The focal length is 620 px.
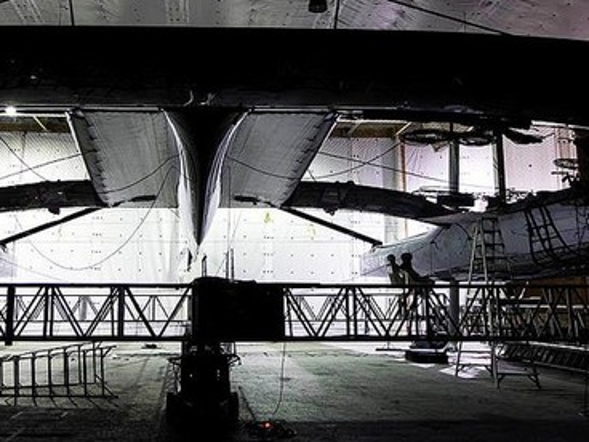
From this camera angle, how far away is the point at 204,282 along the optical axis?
26.5ft

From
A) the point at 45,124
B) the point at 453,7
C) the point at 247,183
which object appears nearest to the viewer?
the point at 453,7

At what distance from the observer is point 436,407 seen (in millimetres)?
10297

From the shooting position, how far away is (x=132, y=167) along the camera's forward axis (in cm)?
1376

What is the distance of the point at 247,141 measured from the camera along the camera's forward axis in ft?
41.0

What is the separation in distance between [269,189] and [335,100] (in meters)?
8.85

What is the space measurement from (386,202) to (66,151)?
52.7ft

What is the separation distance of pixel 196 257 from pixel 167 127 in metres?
3.10

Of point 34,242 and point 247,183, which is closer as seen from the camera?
point 247,183

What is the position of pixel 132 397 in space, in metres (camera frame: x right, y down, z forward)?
(-2.81, 2.94, 10.50)

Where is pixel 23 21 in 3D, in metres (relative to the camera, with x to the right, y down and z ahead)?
(-4.74, -3.47, 9.93)

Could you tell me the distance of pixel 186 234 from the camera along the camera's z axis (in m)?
14.1

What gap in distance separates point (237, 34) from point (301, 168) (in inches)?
298

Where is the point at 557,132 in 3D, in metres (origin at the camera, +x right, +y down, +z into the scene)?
(8.00, -2.92, 20.91)

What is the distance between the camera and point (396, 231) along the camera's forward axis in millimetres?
28944

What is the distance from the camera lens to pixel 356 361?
18.9 m

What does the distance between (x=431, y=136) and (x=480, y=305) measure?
4360 mm

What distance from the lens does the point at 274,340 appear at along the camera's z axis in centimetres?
816

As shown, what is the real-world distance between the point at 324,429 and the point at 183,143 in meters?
4.23

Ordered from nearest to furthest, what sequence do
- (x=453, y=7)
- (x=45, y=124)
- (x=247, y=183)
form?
(x=453, y=7) < (x=247, y=183) < (x=45, y=124)

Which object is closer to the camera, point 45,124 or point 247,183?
point 247,183

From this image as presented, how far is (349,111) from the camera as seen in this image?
276 inches
